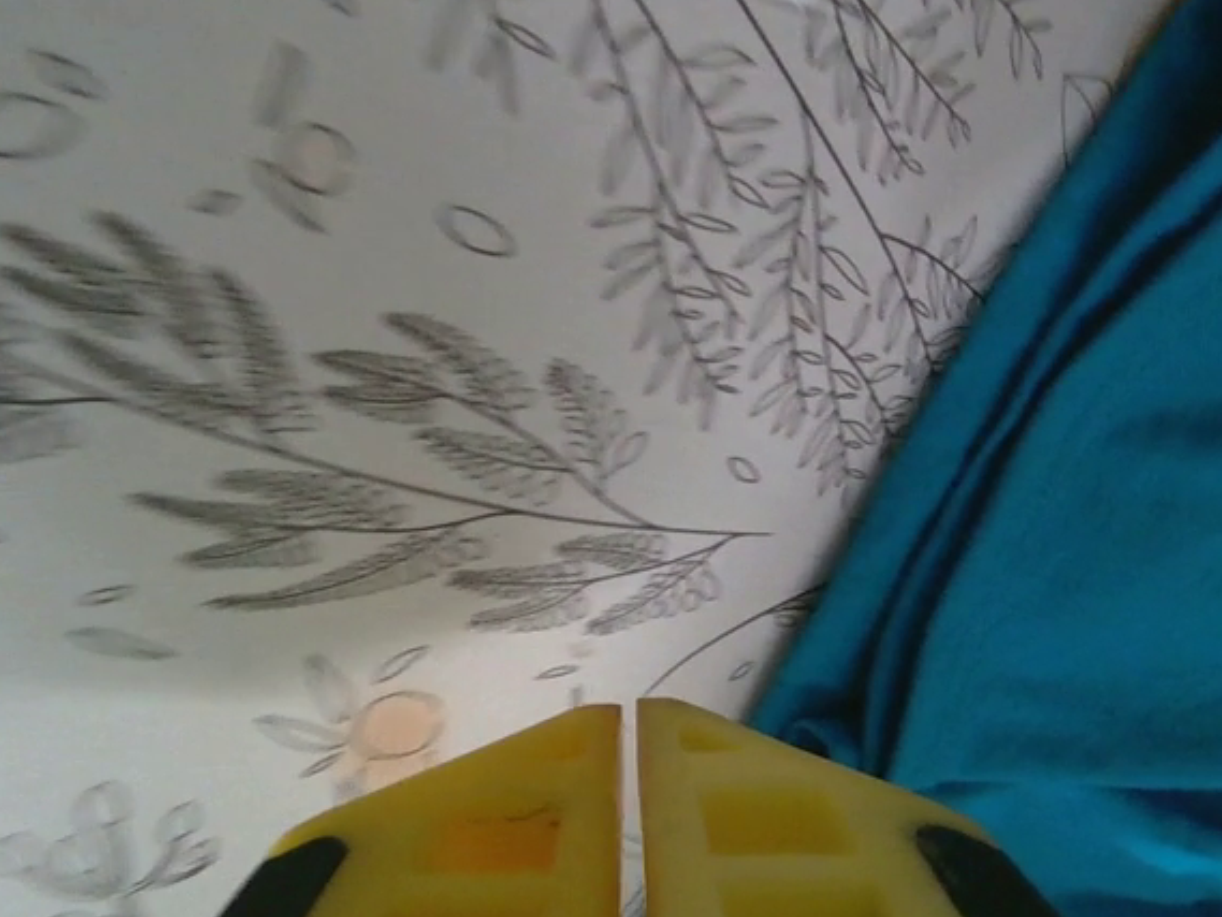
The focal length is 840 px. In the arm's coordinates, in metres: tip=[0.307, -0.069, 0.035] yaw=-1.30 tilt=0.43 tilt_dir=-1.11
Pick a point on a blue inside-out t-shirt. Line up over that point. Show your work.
Blue inside-out t-shirt: pixel (1081, 522)
Spot straight below the gripper: (569, 651)
Gap right in the picture ≈ 0.081 m
Gap up in the picture ≈ 0.004 m
Picture right, in the arm's axes = (cos(yaw), sin(yaw)) = (cos(-1.30), sin(-1.30)) = (0.267, -0.964)
Picture up, in the arm's axes = (-sin(yaw), cos(yaw)) = (0.964, 0.267)
Move = gap right · picture right + gap up · picture up = 0.081 · (0.267, -0.964) + 0.004 · (0.964, 0.267) = (0.025, -0.077) m
New position = tip + move = (0.307, -0.069) + (0.025, -0.077) = (0.332, -0.146) m
Length of the move = √(0.025² + (-0.077)²) = 0.081 m
Lined up before the move (within 0.02 m)? 0.081 ≥ 0.02, so no
